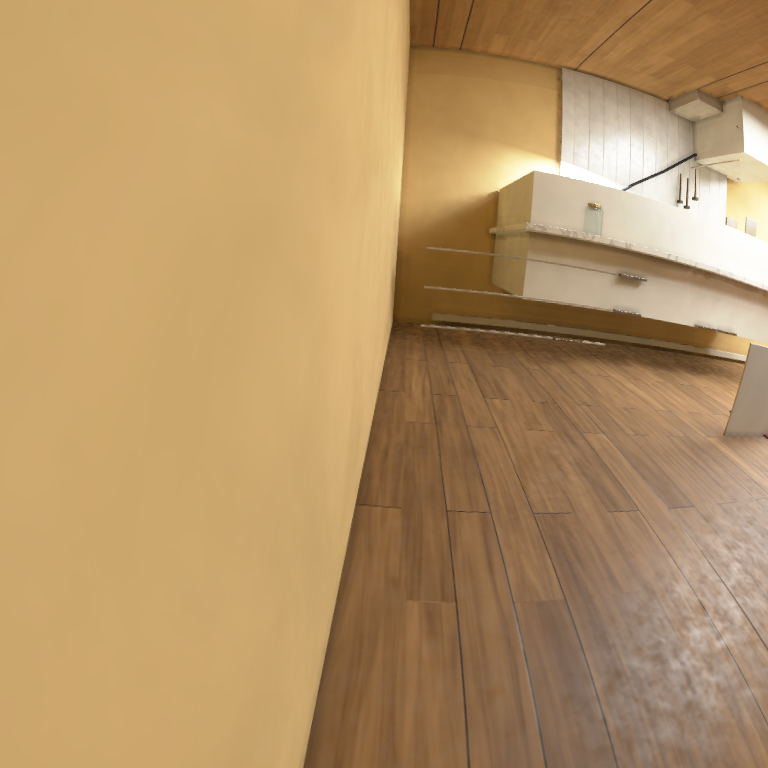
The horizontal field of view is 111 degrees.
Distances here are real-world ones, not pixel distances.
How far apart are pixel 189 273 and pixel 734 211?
5.06 metres

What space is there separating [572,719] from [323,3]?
1059 mm

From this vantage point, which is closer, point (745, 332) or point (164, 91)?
point (164, 91)

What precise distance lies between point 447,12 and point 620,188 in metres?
2.15

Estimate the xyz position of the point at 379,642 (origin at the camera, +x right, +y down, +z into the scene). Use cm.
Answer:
(-0.9, 50.3, 65.9)

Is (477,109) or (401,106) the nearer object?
(401,106)

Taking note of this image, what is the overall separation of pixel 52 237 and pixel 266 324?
0.19 meters

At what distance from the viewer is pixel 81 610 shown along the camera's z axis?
0.09 metres

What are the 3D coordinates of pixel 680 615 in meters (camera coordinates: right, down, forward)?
(0.710, 0.554, 0.645)

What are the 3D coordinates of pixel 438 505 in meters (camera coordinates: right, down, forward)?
(0.157, 0.350, 1.099)

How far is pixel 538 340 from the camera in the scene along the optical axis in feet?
10.66

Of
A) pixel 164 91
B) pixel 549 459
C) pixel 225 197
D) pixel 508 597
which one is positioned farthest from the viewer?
pixel 549 459

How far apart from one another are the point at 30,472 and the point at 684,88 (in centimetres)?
439.5

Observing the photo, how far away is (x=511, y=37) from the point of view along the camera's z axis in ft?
7.32

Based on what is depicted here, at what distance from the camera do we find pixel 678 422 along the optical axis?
1.72 metres

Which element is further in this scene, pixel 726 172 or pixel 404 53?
pixel 726 172

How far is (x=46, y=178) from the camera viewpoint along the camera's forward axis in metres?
0.07

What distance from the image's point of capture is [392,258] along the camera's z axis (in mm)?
2434

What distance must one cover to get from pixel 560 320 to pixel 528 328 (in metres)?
0.35

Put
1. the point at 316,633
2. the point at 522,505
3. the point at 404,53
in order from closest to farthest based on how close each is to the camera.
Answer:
the point at 316,633 → the point at 522,505 → the point at 404,53

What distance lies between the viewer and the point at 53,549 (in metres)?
0.08

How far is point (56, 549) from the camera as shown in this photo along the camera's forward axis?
80 mm

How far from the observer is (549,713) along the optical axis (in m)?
0.49
